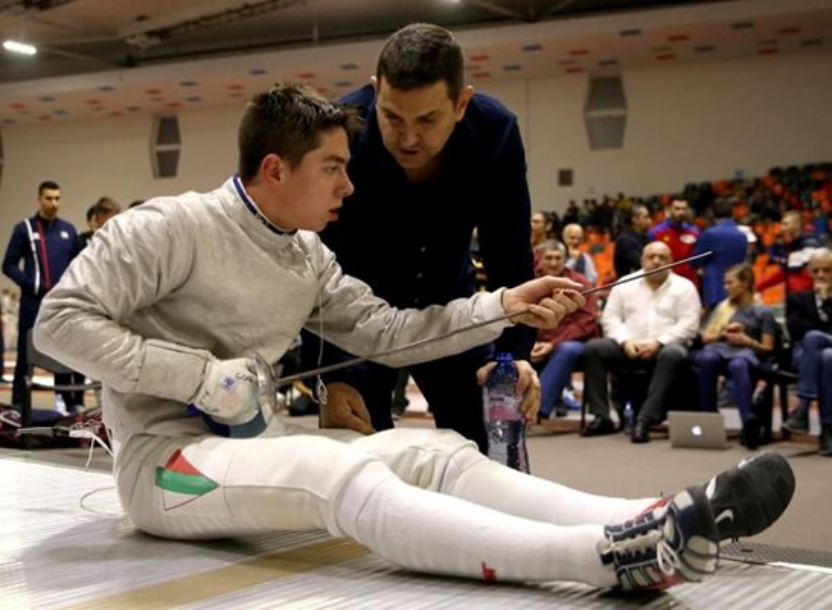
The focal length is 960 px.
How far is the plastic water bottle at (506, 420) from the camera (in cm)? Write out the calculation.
Opposite edges: (500, 353), (511, 468)
True size ≈ 32.3 cm
Size in the image = √((511 - 500)² + (468 - 353)²) = 116 px
Depth = focal length · true size / size in the image = 960 · 32.3 / 116 = 267.3 cm
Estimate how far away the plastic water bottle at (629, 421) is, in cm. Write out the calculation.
Opposite edges: (629, 400), (629, 437)
True size ≈ 22.8 cm
Size in the image = 437 - 400 = 37 px
Depth = focal length · true size / size in the image = 960 · 22.8 / 37 = 591.6 cm
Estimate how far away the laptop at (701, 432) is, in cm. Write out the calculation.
Opposite edges: (668, 428), (725, 430)
True size ≈ 31.3 cm
Size in the image = √((725 - 668)² + (430 - 428)²) = 57 px
Depth = focal length · true size / size in the image = 960 · 31.3 / 57 = 527.2 cm
